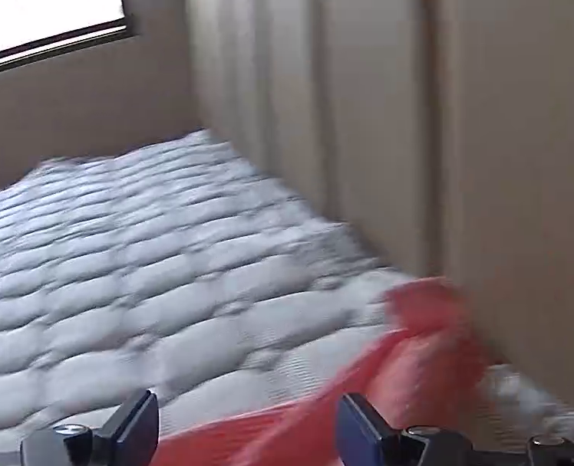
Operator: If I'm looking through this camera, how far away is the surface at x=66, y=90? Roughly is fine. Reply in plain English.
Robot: The z-distance from the camera to the surface at x=66, y=90 is 175 cm.
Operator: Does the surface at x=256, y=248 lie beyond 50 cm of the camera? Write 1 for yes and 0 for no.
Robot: 0
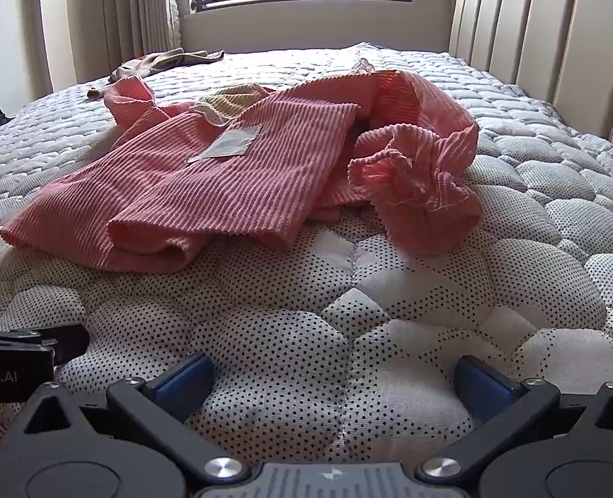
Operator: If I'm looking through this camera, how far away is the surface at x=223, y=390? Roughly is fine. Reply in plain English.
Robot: The z-distance from the camera to the surface at x=223, y=390 is 13 cm.
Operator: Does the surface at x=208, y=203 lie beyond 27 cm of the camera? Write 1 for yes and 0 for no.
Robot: 0
